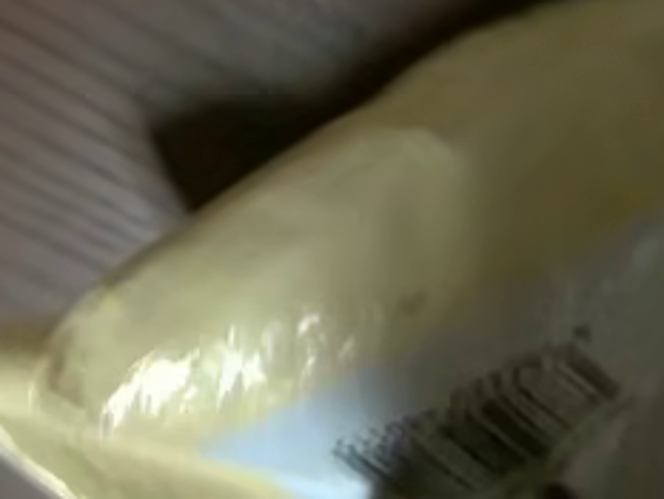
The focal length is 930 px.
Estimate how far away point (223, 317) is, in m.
0.107
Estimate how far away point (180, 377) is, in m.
0.109
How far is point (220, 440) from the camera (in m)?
0.110
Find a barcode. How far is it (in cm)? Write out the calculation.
Pixel: (440, 457)
Edges: (376, 486), (608, 378)
Apparent size = √((608 - 376)² + (486 - 378)²) = 256 px
True size ≈ 3.0 cm
Distance from the camera = focal length · true size / apparent size = 930 · 3.0 / 256 = 10.9 cm
